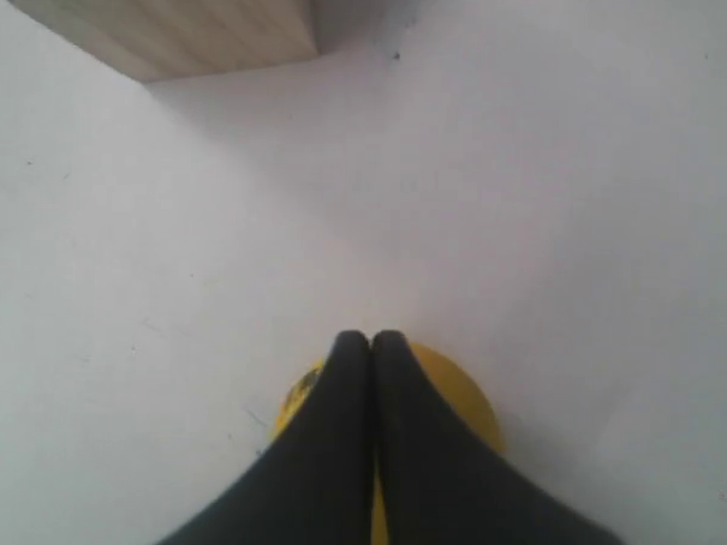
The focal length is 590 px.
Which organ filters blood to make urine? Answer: The kidneys filter blood to make urine.
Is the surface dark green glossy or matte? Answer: The surface isn't dark green; it's a pale, whitish colour with a mostly matte look.
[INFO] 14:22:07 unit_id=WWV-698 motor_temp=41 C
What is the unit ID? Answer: The unit ID is WWV-698.
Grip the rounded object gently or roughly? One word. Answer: Gently
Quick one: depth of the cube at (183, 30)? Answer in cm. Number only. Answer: 16.4
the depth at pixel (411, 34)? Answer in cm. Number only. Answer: 18.9
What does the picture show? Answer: Dark gripper fingers are over a yellow rounded object on a pale, marked surface, with part of a light brown block at the top left.
